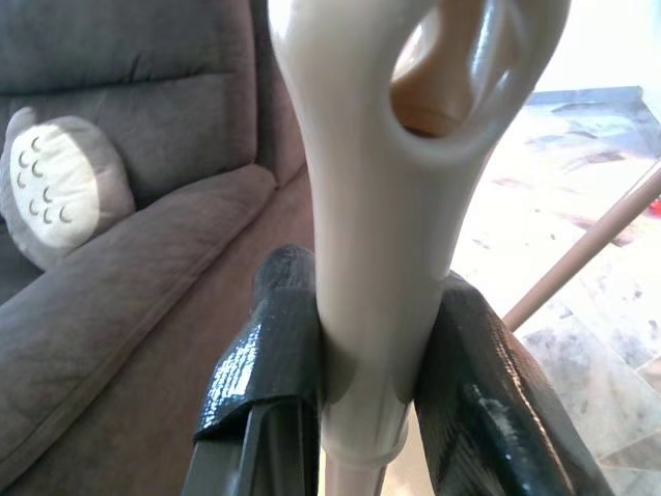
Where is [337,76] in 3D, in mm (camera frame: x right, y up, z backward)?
(1, 26, -63)

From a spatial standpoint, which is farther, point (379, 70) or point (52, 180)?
point (52, 180)

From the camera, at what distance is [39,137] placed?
74.7 cm

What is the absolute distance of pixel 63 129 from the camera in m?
0.76

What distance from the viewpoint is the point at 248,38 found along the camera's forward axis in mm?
796

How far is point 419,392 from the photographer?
8.0cm

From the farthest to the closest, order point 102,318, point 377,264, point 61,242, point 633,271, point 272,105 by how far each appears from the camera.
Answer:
point 633,271 → point 272,105 → point 61,242 → point 102,318 → point 377,264

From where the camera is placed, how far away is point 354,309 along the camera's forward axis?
0.07 m

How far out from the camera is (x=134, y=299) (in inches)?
21.59

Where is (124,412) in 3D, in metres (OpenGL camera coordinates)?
(-0.265, -0.211, -0.539)

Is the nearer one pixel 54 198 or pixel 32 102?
pixel 54 198

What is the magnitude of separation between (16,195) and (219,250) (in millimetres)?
393

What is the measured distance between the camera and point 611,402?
87.2 cm

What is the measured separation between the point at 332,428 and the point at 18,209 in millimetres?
866

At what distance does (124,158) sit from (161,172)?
0.259ft

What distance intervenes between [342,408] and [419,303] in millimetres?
30

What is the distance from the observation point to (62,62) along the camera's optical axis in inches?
32.81

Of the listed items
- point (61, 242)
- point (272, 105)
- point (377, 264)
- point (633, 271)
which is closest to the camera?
point (377, 264)

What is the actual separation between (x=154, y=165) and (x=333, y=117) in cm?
81.4

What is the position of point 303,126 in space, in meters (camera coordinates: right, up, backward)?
(-0.004, 0.020, -0.069)

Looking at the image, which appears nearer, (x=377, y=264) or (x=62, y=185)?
(x=377, y=264)

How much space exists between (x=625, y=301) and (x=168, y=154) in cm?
117.0

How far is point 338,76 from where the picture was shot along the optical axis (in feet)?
0.21
